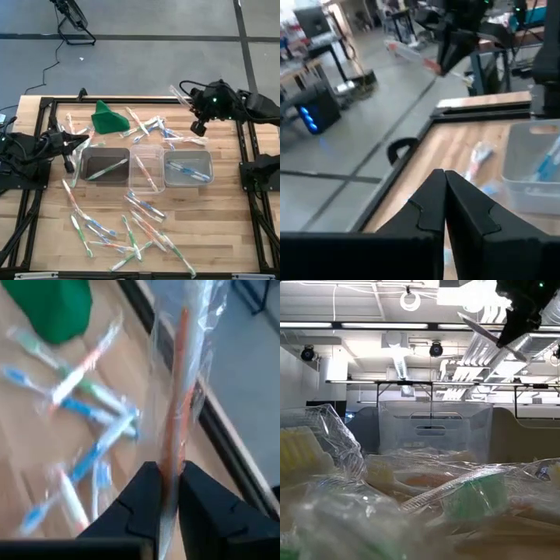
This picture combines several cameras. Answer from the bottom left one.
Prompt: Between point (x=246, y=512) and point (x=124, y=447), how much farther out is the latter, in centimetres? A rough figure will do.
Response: 30

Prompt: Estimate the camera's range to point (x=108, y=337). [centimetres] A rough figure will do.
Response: 42

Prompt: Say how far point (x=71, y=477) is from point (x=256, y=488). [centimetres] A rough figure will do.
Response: 23

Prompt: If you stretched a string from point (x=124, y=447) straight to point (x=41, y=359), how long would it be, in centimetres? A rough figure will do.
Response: 16

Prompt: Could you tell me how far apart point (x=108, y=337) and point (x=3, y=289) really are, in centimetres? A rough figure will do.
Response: 16

